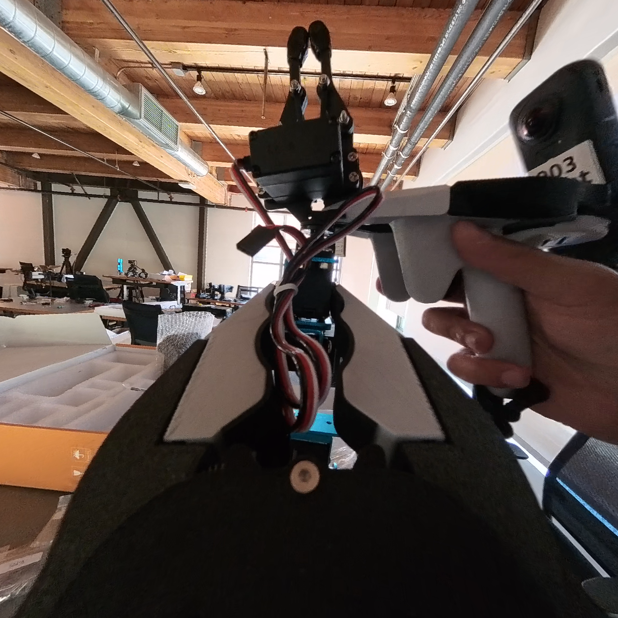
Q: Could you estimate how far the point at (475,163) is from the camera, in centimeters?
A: 270.3 centimeters
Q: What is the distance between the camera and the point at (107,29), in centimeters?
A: 216.4 centimeters
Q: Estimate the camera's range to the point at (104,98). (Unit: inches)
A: 94.8 inches
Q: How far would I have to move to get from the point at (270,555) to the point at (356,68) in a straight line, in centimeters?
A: 311.9 centimeters
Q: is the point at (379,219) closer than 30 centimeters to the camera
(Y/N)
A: Y
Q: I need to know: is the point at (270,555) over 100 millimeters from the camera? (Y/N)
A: N
